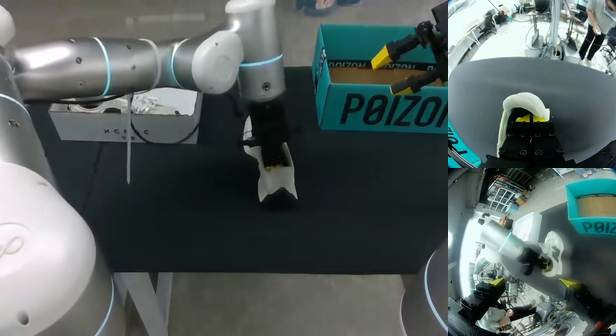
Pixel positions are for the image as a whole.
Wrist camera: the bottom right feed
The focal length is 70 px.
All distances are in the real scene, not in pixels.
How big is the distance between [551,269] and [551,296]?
20.6 centimetres

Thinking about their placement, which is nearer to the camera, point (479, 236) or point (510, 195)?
point (479, 236)

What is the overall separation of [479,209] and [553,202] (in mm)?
4610

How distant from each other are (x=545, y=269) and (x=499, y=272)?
3.26 metres

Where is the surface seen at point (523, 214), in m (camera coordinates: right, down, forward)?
(-0.360, -1.511, 2.686)

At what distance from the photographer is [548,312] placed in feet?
2.89

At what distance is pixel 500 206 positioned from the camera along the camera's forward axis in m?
3.85

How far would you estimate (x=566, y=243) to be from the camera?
16.32 inches

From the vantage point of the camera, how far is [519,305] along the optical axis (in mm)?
1925

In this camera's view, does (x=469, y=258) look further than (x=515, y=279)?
Yes

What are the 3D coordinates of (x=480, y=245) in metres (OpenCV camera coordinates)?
(-1.209, -0.155, 1.451)

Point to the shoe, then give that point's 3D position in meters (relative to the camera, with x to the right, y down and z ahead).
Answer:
[556,256], at (0.139, 0.023, 0.413)

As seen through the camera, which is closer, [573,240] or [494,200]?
[573,240]

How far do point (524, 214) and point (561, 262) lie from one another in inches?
105.46

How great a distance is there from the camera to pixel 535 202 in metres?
2.20

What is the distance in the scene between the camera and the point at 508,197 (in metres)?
3.21

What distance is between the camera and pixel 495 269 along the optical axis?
342.6 centimetres

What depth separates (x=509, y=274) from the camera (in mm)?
2532
